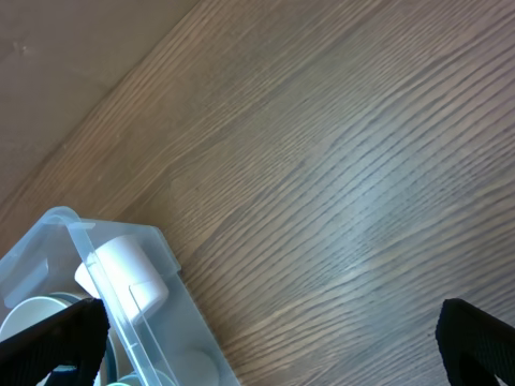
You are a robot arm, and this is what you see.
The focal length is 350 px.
Q: How far does the hand need to go straight ahead to be even with the container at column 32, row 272?
A: Approx. 24.0 cm
Q: how far is the container off the gripper centerline, left or right?
A: Left by 26.4 cm
